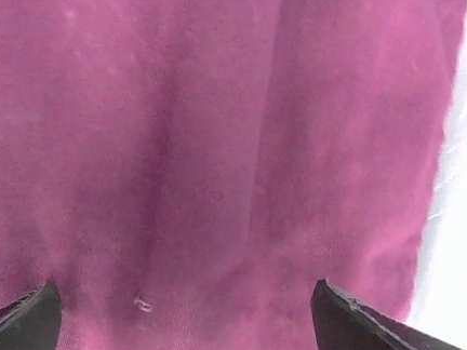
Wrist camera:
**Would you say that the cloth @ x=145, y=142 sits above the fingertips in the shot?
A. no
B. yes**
B

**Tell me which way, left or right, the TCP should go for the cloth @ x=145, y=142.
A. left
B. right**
A

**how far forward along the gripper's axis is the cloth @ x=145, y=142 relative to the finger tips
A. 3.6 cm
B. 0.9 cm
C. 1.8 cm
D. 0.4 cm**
A

